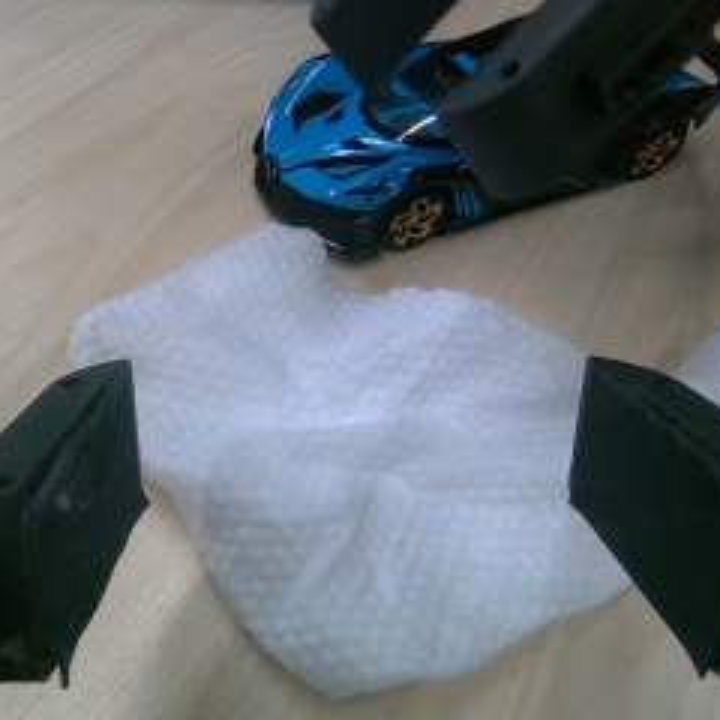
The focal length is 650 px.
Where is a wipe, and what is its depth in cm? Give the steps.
Pixel: (358, 415)
Opposite edges: (261, 231), (486, 659)
Span in the image = sqrt((486 - 261)^2 + (659 - 231)^2) = 484 px
Physical span: about 11.4 cm
Distance from the camera = focal length * physical span / span in the image = 650 * 11.4 / 484 = 15.3 cm
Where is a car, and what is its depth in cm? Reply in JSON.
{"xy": [361, 172], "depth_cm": 18.0}
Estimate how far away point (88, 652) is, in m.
0.127
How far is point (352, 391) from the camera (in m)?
0.148
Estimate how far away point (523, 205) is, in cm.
20.3
